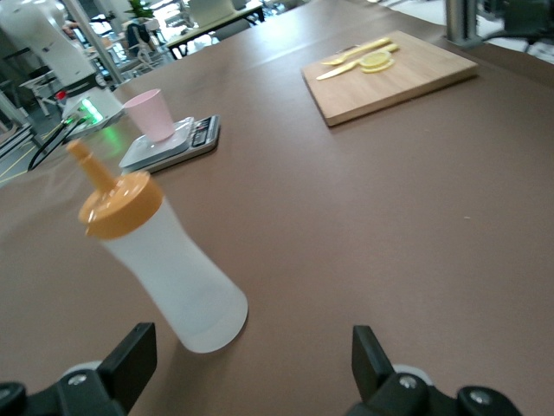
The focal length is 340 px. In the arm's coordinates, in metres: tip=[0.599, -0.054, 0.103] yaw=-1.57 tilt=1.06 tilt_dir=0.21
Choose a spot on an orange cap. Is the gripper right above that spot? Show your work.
Orange cap: at (124, 201)
Spot straight below the gripper: (316, 412)
Offset right in the image ≈ -0.064 m
Offset up in the image ≈ 0.065 m
Image right, in the arm's axes = (cos(yaw), sin(yaw)) = (cos(-1.57), sin(-1.57)) = (0.001, -1.000)
Image up, in the arm's axes = (-sin(yaw), cos(yaw)) = (1.000, 0.001)
Move = offset right · image right + offset up · image up = -0.064 · (0.001, -1.000) + 0.065 · (1.000, 0.001) = (0.065, 0.064) m
Target = tip + move = (0.599, -0.054) + (0.065, 0.064) = (0.664, 0.010) m
Distance to move = √(0.065² + 0.064²) = 0.091 m
Lined up (within 0.02 m)? 0.091 ≥ 0.02, so no
